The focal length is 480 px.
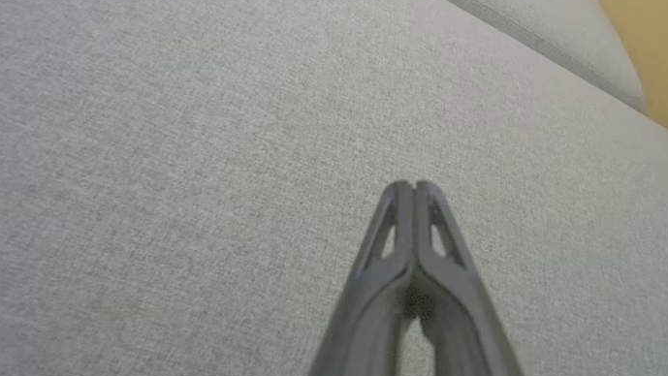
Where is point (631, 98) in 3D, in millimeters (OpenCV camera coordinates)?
(516, -151, 749)

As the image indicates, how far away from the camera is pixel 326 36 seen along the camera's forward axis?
326mm

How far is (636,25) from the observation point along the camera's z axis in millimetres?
898

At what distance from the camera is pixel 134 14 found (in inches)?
10.69

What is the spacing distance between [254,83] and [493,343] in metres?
0.231

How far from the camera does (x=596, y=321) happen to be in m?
0.273

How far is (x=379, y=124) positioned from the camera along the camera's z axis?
0.291 metres

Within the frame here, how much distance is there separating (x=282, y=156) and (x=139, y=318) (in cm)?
9.6

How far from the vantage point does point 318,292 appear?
0.223 metres

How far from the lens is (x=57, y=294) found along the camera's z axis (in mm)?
191

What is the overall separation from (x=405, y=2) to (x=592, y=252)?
26.9cm

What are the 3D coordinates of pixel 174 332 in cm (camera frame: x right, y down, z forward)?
(-5.9, 5.4, 19.8)

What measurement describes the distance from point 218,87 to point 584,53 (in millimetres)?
670

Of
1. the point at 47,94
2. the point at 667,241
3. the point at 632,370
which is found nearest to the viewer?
the point at 47,94

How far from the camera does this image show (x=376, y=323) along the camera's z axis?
0.073 m

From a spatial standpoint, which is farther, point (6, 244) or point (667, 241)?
point (667, 241)

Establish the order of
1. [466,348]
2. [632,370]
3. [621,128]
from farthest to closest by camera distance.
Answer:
[621,128], [632,370], [466,348]

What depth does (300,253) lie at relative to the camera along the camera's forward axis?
0.750ft

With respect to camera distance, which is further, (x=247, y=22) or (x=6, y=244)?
(x=247, y=22)

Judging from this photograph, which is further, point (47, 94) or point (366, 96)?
point (366, 96)

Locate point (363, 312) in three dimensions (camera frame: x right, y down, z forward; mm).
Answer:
(5, 18, 74)

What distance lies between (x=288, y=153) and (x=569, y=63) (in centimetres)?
63.1

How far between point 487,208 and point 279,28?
177 millimetres
